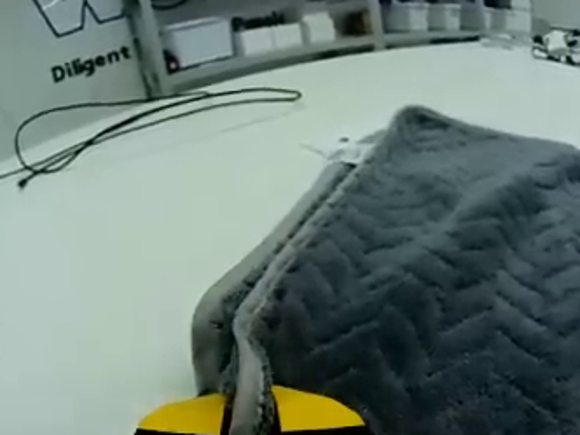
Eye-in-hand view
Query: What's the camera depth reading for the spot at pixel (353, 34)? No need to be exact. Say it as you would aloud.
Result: Two hundred seventy-four centimetres.
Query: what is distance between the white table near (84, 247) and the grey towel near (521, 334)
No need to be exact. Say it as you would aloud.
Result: Twenty-seven centimetres.
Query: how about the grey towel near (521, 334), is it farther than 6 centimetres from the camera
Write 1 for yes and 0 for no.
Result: 1
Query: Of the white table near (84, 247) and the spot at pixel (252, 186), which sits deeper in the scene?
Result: The spot at pixel (252, 186).
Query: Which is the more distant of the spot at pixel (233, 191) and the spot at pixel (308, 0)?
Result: The spot at pixel (308, 0).
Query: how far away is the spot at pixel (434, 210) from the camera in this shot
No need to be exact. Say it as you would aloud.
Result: Eighteen centimetres.
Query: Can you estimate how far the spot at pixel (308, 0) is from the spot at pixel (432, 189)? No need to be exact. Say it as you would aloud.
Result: Two hundred ninety-eight centimetres.
